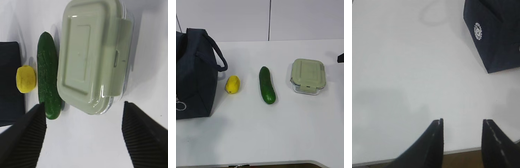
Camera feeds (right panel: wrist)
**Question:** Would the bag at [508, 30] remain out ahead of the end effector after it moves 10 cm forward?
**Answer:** Yes

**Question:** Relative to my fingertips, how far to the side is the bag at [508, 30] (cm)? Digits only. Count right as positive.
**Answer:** 7.5

